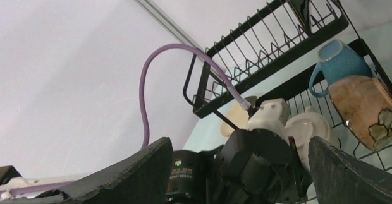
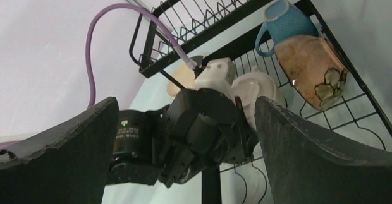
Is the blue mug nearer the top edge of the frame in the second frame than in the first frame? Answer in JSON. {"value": "yes"}
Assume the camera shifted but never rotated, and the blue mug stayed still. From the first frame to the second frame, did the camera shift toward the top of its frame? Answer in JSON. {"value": "no"}
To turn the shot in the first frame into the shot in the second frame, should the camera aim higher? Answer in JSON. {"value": "no"}
